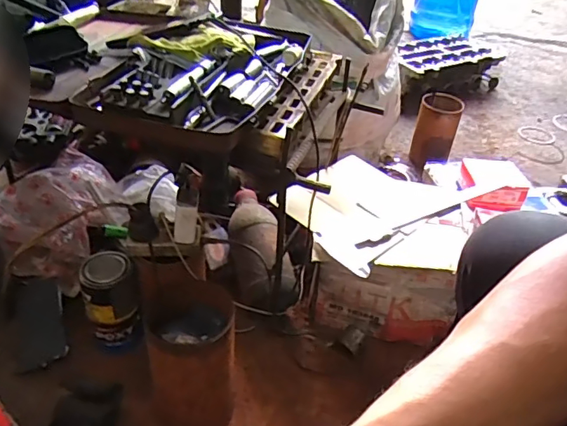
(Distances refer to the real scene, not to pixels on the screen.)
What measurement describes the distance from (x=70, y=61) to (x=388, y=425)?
2.237 ft

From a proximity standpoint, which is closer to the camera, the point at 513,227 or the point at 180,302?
the point at 513,227

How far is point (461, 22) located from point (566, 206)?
1.144 metres

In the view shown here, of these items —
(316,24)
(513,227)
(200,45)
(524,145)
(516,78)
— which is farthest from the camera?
(516,78)

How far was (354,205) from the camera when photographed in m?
0.803

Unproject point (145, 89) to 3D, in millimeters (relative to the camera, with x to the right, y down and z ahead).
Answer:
(-157, -140, 583)

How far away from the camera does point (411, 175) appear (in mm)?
1209

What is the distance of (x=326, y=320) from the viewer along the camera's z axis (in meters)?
0.823

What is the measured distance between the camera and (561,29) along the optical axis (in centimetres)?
213.5

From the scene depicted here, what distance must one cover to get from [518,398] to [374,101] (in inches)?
33.51

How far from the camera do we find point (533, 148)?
4.416 feet

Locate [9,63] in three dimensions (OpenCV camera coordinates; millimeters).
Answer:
(-338, -185, 639)

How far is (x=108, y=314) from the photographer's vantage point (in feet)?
2.336

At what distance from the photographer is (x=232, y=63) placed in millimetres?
696

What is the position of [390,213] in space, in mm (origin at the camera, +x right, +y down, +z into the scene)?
(167, 2, 777)

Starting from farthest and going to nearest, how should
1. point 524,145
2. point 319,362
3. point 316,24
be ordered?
point 524,145
point 316,24
point 319,362

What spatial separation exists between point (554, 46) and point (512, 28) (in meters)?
0.214

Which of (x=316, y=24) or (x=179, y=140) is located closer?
(x=179, y=140)

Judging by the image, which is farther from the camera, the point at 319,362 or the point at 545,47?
the point at 545,47

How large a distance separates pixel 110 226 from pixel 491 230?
1.918ft

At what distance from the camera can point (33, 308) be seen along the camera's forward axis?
779mm

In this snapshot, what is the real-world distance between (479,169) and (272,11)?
530mm

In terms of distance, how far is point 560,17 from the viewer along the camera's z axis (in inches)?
90.06
